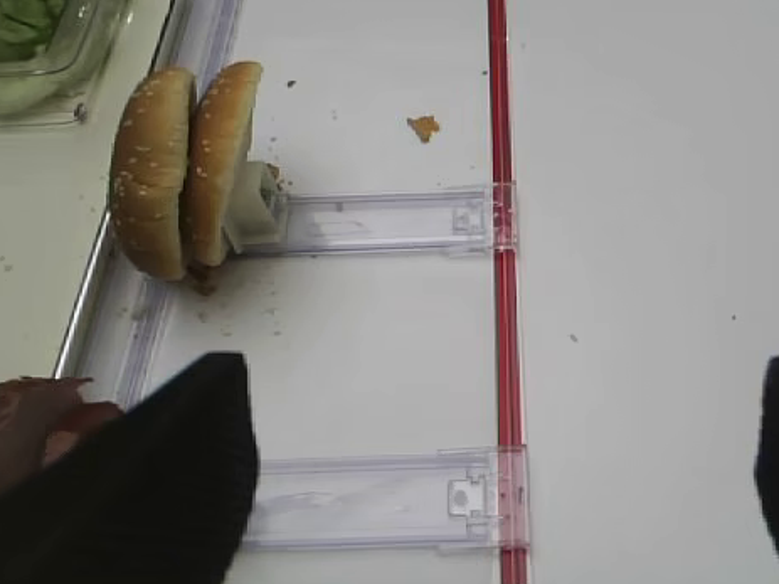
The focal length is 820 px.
> Moving forward 10 centimetres along where it's aimed, does the hand stay short of the red strip?
Yes
> how far left or right do the fingers have to go to be in line with the red strip
0.2 centimetres to the right
